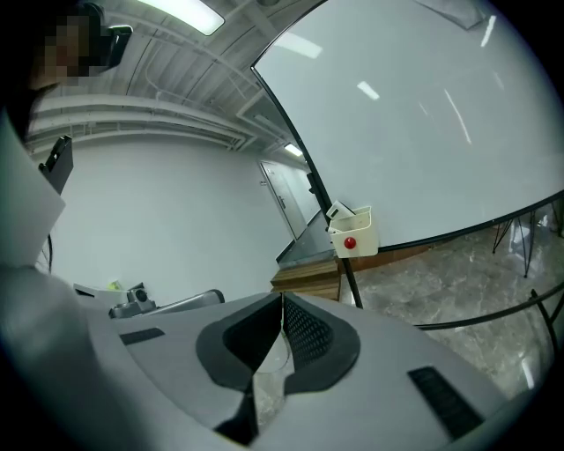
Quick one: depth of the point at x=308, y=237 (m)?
2.933 m
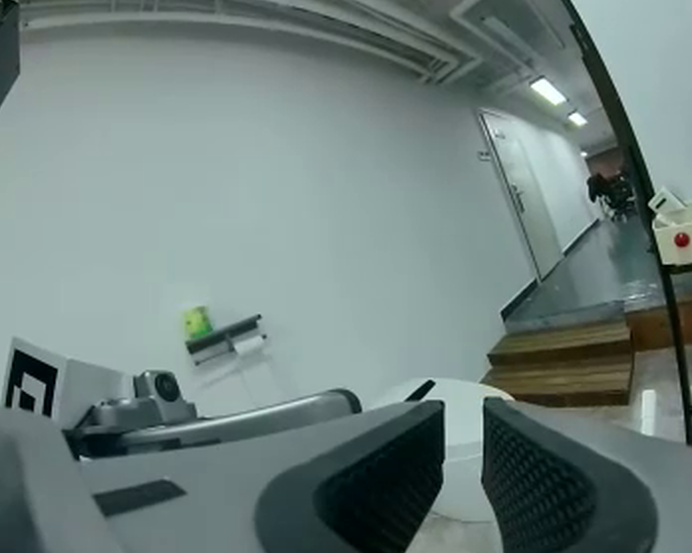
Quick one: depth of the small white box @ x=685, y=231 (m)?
0.316 m
